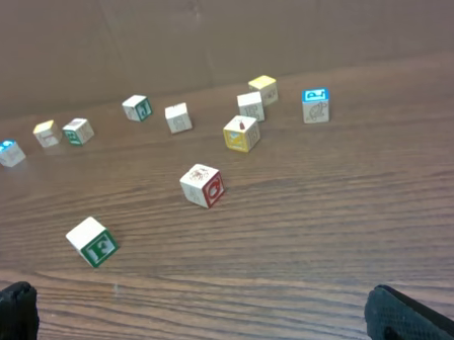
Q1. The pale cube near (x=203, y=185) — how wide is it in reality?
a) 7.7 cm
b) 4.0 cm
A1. b

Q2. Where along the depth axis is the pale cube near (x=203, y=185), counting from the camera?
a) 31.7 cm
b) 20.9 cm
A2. a

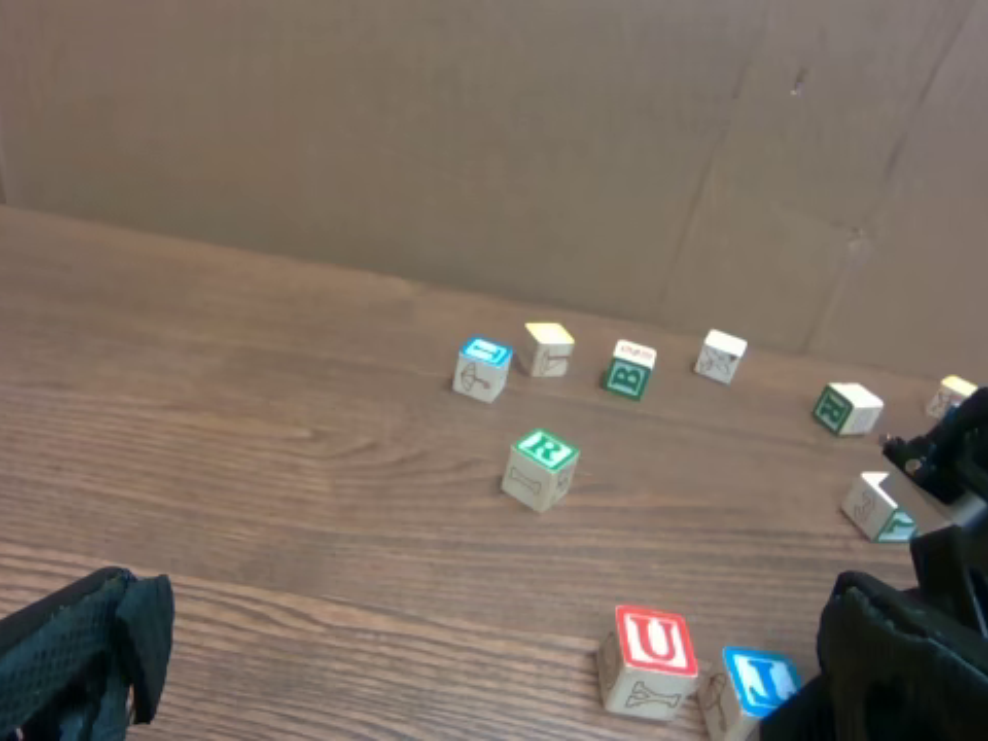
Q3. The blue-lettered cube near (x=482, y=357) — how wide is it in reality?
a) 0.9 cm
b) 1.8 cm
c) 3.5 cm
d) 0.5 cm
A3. c

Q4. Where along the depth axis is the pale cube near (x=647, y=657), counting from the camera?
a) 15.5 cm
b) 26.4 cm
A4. b

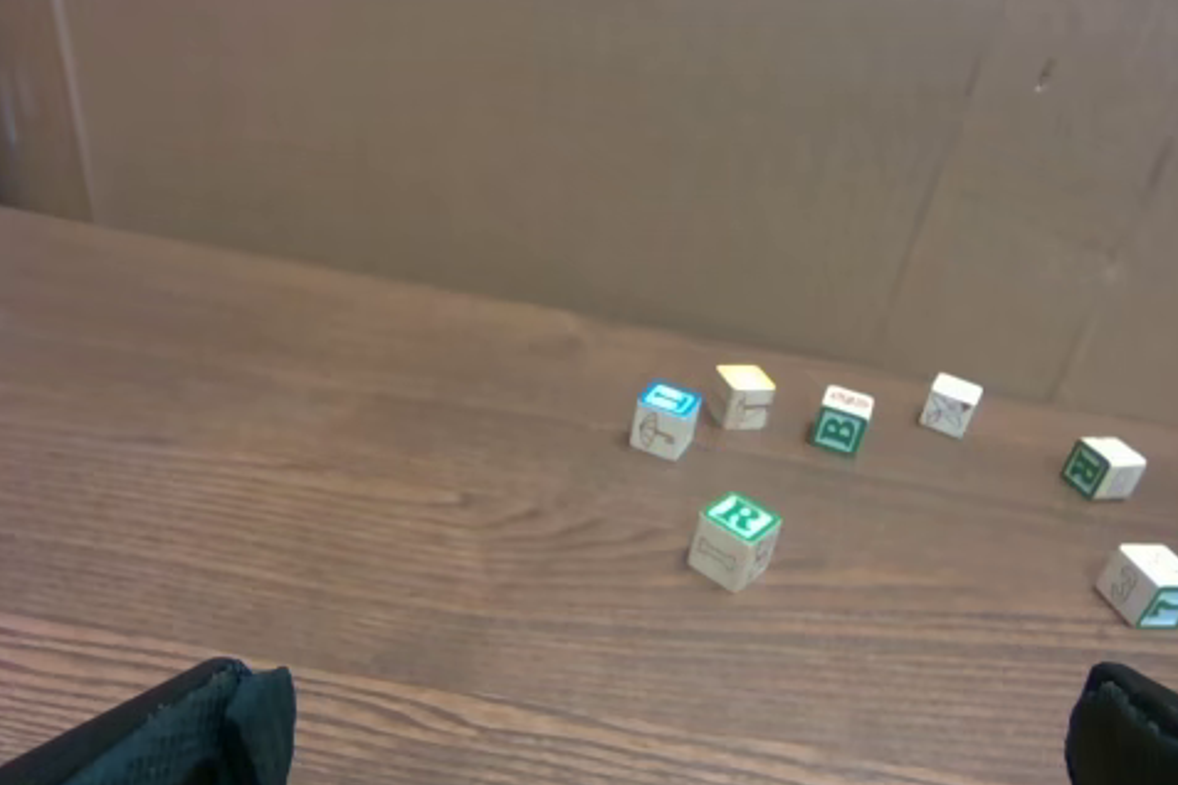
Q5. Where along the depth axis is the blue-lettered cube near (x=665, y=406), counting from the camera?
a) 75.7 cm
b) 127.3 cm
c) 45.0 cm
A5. c

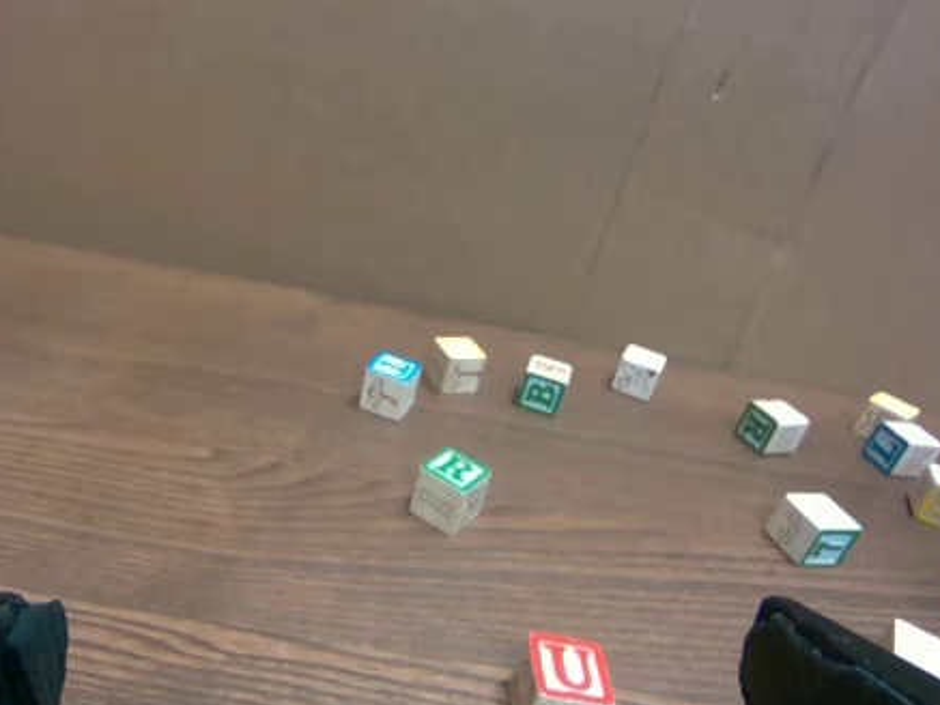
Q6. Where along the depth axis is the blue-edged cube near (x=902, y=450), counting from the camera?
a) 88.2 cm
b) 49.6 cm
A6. b

